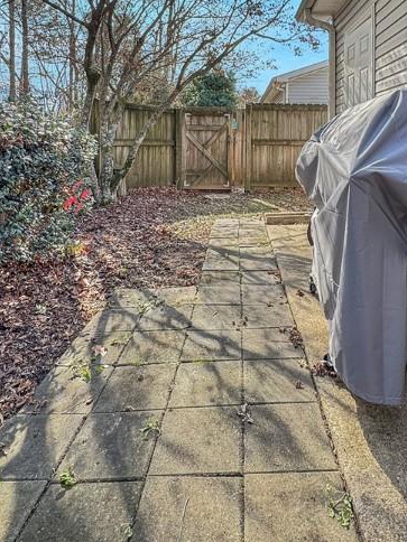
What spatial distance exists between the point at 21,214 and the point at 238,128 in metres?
7.18

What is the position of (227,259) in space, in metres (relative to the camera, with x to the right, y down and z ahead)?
(0.26, -0.14, 4.60)

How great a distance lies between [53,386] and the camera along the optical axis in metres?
2.44

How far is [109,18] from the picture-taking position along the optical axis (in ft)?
22.1

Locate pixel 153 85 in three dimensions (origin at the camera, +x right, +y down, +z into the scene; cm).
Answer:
(-152, -560, 1234)

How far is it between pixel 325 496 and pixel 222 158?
9.12 metres

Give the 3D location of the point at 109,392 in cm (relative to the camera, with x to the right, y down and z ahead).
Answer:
(-47, 60, 233)

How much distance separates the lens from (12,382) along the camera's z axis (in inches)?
98.6

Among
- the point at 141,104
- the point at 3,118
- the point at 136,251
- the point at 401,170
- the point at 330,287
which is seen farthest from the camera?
the point at 141,104

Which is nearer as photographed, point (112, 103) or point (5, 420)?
point (5, 420)

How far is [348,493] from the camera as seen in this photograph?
1.58 metres

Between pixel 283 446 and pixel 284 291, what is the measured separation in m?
1.89

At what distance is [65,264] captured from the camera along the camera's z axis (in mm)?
4450

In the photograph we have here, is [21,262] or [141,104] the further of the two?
[141,104]

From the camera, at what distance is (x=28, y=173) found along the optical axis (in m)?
3.72

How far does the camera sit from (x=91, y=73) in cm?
705

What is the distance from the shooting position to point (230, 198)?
914cm

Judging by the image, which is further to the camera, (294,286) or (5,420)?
(294,286)

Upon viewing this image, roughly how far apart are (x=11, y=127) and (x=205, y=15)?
6.79 meters

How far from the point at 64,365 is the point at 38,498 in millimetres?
1007

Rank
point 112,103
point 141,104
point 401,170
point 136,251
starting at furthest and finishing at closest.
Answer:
point 141,104, point 112,103, point 136,251, point 401,170

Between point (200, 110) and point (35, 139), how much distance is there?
6.69 metres

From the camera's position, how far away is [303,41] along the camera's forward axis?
890cm
